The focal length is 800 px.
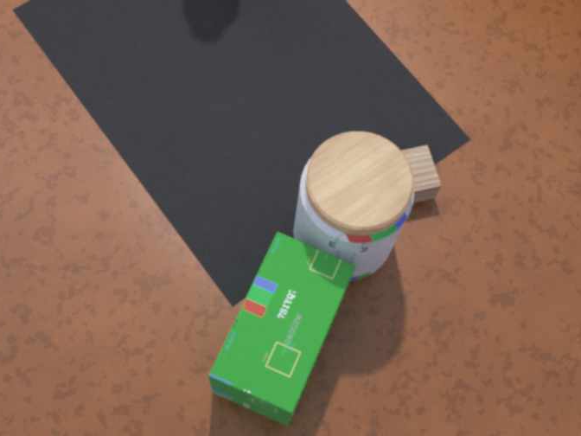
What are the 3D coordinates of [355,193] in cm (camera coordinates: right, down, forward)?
(4.8, -1.8, 58.5)

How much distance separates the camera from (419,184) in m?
0.693

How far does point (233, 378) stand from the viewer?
580 millimetres

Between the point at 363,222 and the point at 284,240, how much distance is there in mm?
74

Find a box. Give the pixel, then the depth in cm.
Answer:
(281, 329), 59.5 cm

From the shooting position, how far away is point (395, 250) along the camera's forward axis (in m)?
0.700

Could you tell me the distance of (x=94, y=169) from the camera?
2.343ft

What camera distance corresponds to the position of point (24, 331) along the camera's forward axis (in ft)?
2.161

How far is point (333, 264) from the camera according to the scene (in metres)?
0.615

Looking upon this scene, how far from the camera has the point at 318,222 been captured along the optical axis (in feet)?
1.951

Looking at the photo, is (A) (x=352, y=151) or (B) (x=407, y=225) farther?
(B) (x=407, y=225)

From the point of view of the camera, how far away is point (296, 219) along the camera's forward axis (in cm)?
65.9

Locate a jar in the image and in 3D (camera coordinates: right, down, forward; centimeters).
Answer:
(354,199), at (4.7, -1.4, 58.3)

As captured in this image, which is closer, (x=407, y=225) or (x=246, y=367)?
(x=246, y=367)

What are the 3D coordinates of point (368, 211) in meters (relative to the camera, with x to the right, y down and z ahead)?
(0.057, -0.005, 0.580)

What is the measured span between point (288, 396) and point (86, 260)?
222mm

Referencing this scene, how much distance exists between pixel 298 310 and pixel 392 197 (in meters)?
0.110

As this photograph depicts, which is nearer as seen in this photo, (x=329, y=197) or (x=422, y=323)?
(x=329, y=197)
